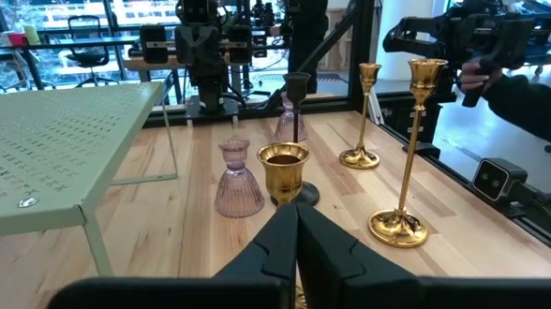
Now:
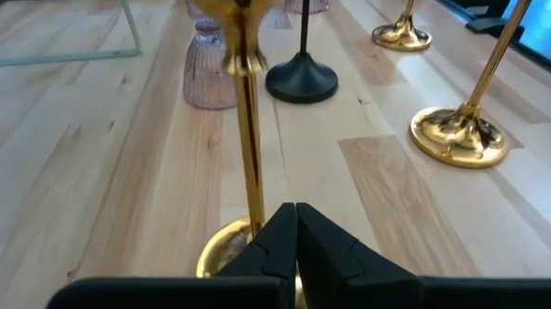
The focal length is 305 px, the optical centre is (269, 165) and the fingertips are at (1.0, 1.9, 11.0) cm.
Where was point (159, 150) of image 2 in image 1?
[207, 247]
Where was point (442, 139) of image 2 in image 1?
[388, 232]
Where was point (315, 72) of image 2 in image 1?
[304, 189]
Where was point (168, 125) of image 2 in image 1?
[209, 229]
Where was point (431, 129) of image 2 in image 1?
[379, 225]
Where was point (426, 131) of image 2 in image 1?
[376, 226]
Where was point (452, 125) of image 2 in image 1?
[391, 222]
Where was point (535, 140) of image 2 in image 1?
[445, 228]
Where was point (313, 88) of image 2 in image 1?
[303, 200]
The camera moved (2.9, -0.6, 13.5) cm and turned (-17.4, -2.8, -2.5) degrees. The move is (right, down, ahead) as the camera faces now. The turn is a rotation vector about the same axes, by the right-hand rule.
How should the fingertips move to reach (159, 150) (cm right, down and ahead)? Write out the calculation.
Match in image 1: (207, 247)
Lens distortion: small
With the camera's turn undone = (207, 247) rotated by (17.4, 2.8, 2.5) degrees = (223, 150)
Parallax in x = 223 - 159 = 64 px
Pixels from centre = 223 - 269 = -46 px
Depth = (focal length * move right - pixels from centre * move ahead) / parallax = (305 * 2.9 - (-46) * 13.5) / 64 = (884.5 - (-621)) / 64 = 1505.5 / 64 = 23.5 cm
Right of the camera = (x - centre x) * depth / focal length = (159 - 269) * 23.5 / 305 = -8.5 cm
Down from the camera = (y - centre y) * depth / focal length = (150 - 165) * 23.5 / 305 = -1.2 cm
Offset = (right, down, depth) - fingertips = (-8.5, -1.2, 23.5) - (1.0, 1.9, 11.0) = (-9.5, -3.1, 12.5) cm
Between the fingers? no
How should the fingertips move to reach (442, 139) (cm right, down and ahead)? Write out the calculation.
Match in image 1: (388, 232)
Lens distortion: small
With the camera's turn undone = (388, 232) rotated by (17.4, 2.8, 2.5) degrees = (402, 144)
Parallax in x = 402 - 442 = -40 px
Pixels from centre = 402 - 269 = 133 px
Depth = (focal length * move right - pixels from centre * move ahead) / parallax = (305 * 2.9 - 133 * 13.5) / (-40) = (884.5 - 1795.5) / (-40) = -911 / (-40) = 22.8 cm
Right of the camera ≈ 13.1 cm
Down from the camera ≈ -2.0 cm
Offset = (right, down, depth) - fingertips = (13.1, -2.0, 22.8) - (1.0, 1.9, 11.0) = (12.1, -3.9, 11.8) cm
Between the fingers? no
